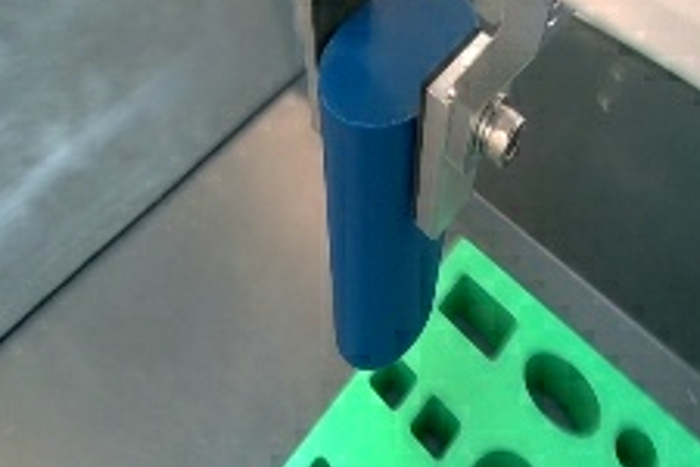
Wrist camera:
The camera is 0.380 metres above the tabletop.
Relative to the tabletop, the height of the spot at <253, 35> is 0.038 metres.
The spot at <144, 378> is 0.000 metres above the tabletop.
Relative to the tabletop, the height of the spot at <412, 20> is 0.297 metres.
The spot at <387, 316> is 0.234 metres above the tabletop.
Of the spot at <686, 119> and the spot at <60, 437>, the spot at <686, 119> is higher.
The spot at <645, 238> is 0.061 metres above the tabletop.
